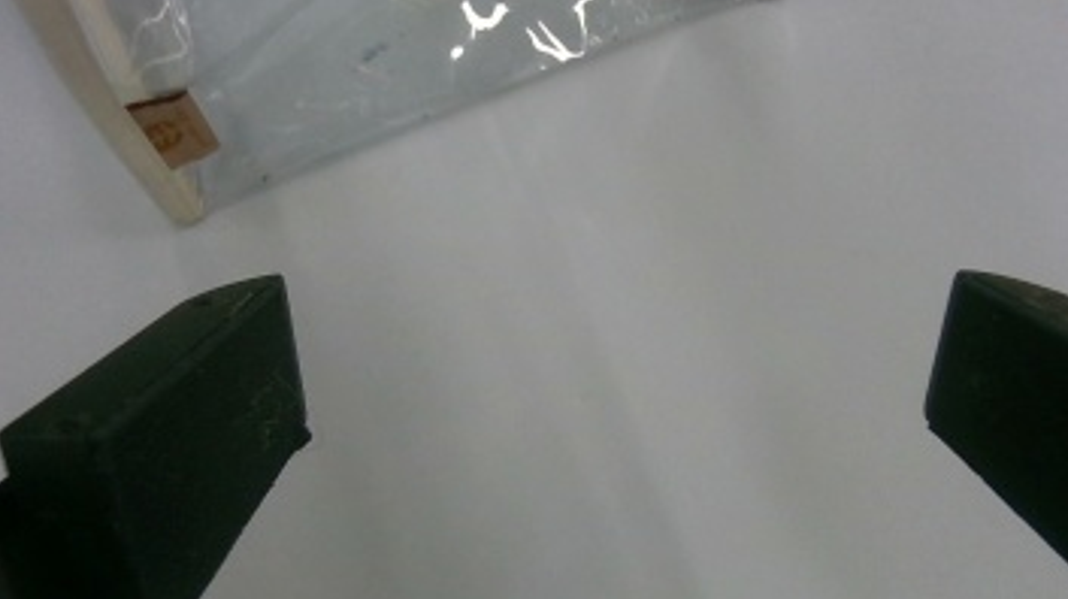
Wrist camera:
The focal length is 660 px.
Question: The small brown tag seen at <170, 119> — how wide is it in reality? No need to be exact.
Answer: 0.02 metres.

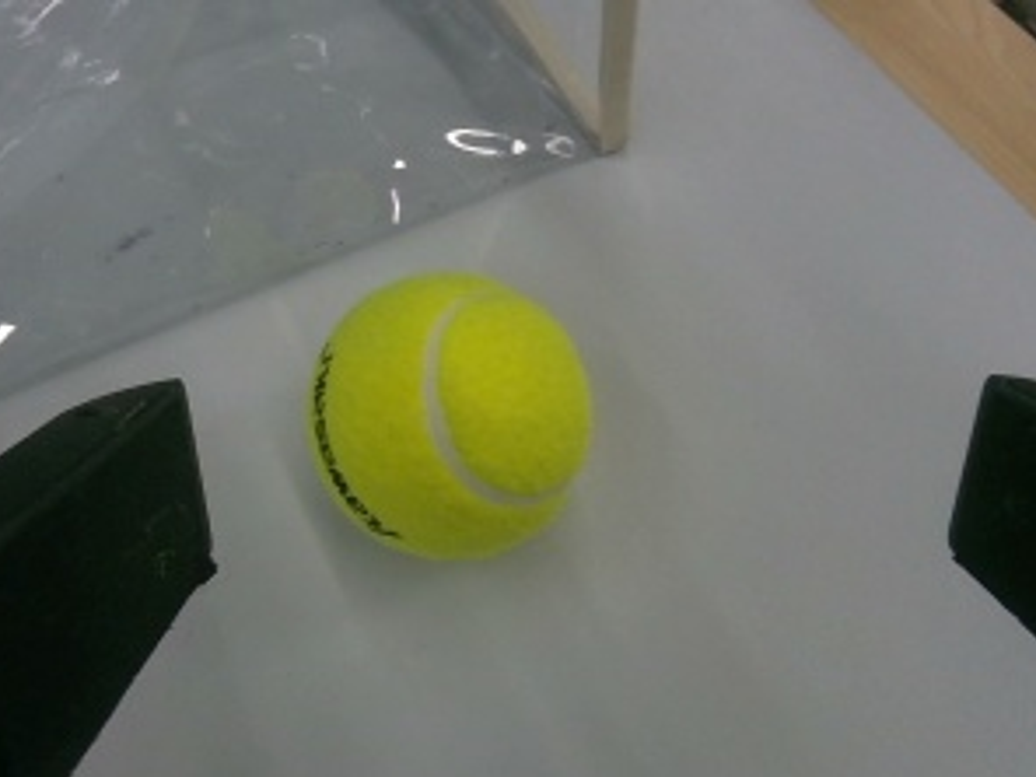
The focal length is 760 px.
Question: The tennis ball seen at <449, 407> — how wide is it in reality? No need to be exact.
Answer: 0.06 metres.

